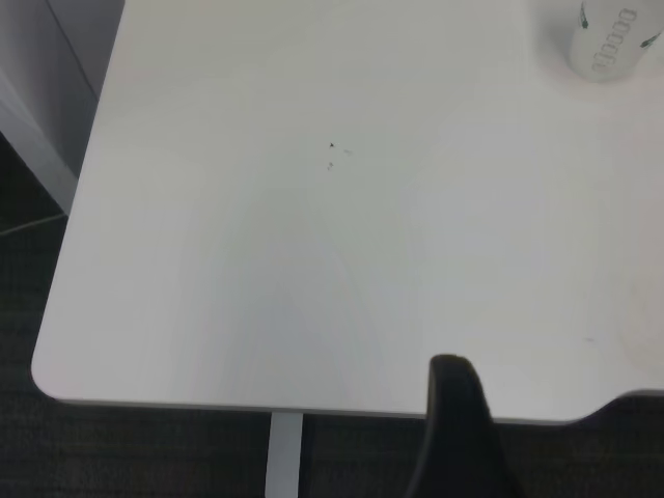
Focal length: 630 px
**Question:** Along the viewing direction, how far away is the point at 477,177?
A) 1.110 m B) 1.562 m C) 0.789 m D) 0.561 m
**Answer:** D)

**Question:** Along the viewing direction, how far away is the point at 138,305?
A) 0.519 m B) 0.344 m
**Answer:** A)

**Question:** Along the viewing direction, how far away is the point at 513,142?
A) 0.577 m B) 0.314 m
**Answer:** A)

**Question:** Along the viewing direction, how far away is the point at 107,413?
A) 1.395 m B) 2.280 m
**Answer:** A)

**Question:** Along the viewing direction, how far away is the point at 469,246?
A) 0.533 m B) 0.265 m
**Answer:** A)

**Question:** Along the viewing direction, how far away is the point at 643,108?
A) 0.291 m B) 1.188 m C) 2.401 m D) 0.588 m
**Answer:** D)

